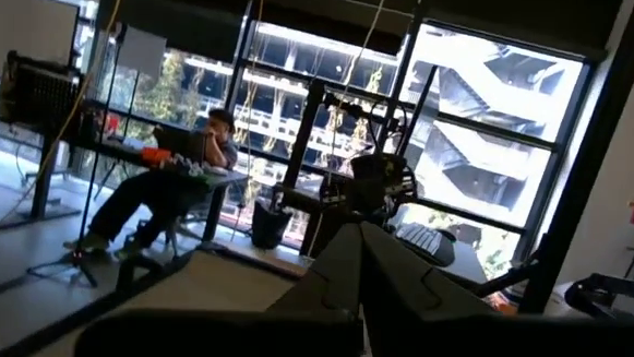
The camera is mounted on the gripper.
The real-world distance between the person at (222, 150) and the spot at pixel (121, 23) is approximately 1.60 metres.
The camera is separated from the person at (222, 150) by 2.68 metres.
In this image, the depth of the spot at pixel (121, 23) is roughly 3.11 metres.
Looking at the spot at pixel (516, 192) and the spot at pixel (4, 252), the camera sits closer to the spot at pixel (4, 252).
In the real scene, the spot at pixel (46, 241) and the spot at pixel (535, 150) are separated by 4.08 metres, point to point.
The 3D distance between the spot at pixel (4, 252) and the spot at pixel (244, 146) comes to 2.01 metres.
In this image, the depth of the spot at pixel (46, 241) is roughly 2.37 metres.
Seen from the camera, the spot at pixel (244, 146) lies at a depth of 3.55 metres.
